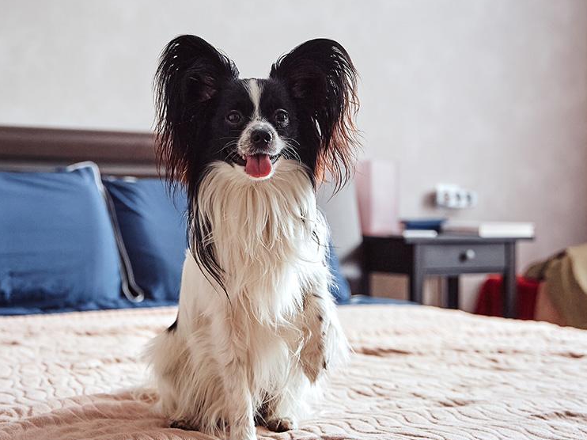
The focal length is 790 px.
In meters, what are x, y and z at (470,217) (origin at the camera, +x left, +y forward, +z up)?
(-0.89, 4.03, 0.01)

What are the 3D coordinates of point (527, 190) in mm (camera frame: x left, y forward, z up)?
(-1217, 4179, 154)

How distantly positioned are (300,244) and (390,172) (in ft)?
8.11

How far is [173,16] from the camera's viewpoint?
128 inches

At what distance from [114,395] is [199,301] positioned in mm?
318

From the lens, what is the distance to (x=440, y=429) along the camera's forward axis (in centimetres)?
111

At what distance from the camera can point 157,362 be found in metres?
1.23

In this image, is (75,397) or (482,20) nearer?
(75,397)

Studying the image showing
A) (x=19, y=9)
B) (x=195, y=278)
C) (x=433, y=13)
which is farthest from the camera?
(x=433, y=13)

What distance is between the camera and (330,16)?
3.62 metres

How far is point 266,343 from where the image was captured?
44.8 inches

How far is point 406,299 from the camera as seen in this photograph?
3.84 metres

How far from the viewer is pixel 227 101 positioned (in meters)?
1.08

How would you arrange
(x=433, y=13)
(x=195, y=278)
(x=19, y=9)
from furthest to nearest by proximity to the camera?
(x=433, y=13) → (x=19, y=9) → (x=195, y=278)

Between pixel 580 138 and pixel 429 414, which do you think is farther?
pixel 580 138

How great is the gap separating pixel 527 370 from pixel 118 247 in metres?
1.49

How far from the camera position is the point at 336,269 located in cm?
242

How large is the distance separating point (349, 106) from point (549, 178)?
10.9ft

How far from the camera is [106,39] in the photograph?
3117 millimetres

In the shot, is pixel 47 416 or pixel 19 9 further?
pixel 19 9

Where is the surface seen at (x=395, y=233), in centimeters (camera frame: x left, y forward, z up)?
(-45, 354, -6)

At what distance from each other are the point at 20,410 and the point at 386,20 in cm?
297

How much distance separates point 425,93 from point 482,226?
31.6 inches
